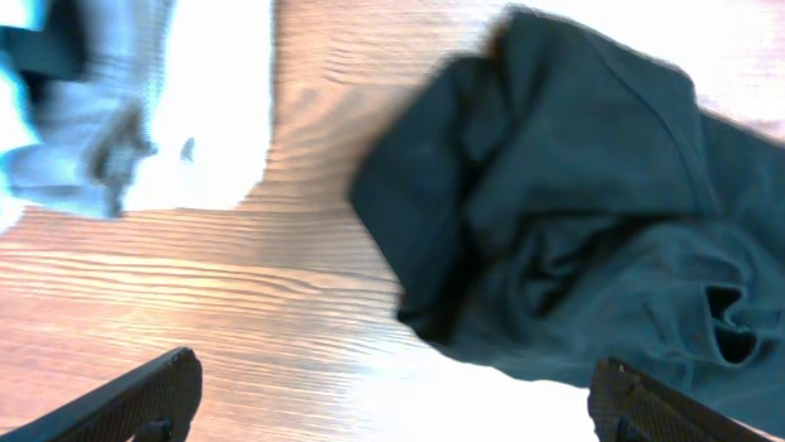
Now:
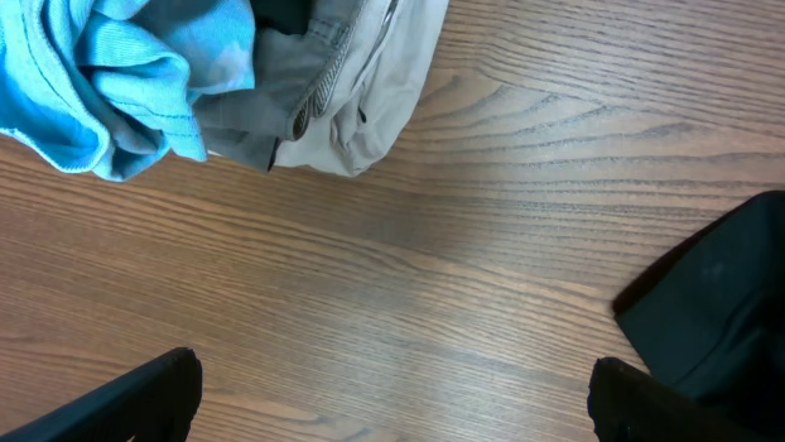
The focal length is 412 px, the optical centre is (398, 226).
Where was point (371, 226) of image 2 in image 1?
[264, 253]
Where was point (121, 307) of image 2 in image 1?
[56, 371]
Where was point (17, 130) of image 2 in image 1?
out of view
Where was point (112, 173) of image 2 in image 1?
out of view
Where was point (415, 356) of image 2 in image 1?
[339, 378]
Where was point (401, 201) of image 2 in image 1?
[286, 222]
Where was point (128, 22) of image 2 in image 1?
out of view
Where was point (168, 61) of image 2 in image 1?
out of view
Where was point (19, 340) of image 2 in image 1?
out of view
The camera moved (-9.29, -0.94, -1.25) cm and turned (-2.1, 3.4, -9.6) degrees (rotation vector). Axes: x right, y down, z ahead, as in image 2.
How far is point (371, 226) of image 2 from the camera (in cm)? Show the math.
Match in image 1: (264, 253)
Lens distortion: small
With the camera's turn undone = (264, 253) rotated by (2.1, -3.4, 9.6) degrees = (235, 213)
Disparity in x = 235 − 371 = -136 px
Pixels from centre = 235 − 398 = -163 px
Depth = (focal length × move right − pixels from centre × move ahead) / disparity = (412 × (-9.29) − (-163) × (-1.25)) / (-136) = (-3827.48 − 203.75) / (-136) = -4031.23 / (-136) = 29.6 cm
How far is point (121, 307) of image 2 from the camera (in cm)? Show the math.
Match in image 1: (56, 371)
Lens distortion: small
With the camera's turn undone = (56, 371) rotated by (2.1, -3.4, 9.6) degrees = (-3, 298)
Disparity in x = -3 − 121 = -124 px
Pixels from centre = -3 − 398 = -401 px
Depth = (focal length × move right − pixels from centre × move ahead) / disparity = (412 × (-9.29) − (-401) × (-1.25)) / (-124) = (-3827.48 − 501.25) / (-124) = -4328.73 / (-124) = 34.9 cm
